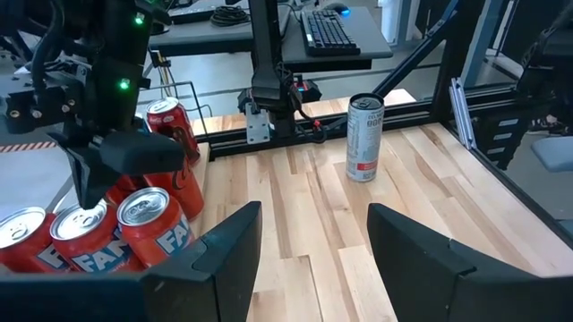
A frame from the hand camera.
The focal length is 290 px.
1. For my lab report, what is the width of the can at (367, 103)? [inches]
2.1 in.
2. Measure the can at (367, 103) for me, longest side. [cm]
15.8 cm.
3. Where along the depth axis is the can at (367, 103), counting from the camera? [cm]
46.3 cm.
